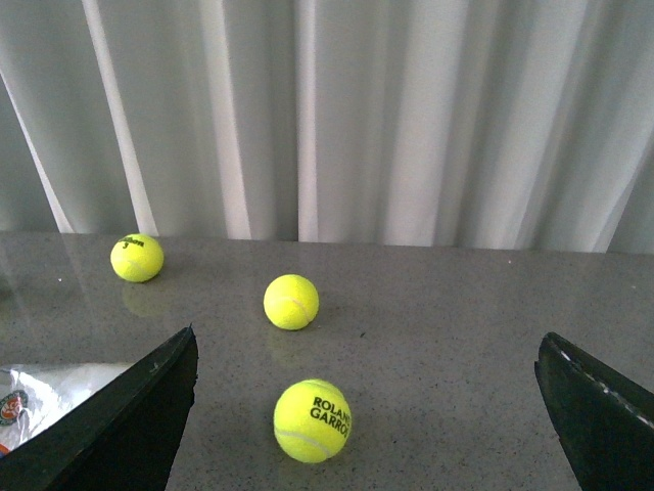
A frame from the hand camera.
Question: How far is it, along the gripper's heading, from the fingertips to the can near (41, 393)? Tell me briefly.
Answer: The approach-axis offset between the TCP and the can near (41, 393) is 16.7 cm.

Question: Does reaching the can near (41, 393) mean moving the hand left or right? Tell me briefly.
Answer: With the gripper as reference, the can near (41, 393) sits to the left.

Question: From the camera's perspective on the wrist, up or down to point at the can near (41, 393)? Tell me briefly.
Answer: Going by the hand-eye camera, the hand must shift toward the can near (41, 393) down.

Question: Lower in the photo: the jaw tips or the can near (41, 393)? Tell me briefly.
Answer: The can near (41, 393) is lower in the photo.

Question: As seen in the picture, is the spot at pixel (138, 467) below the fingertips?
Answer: Yes.

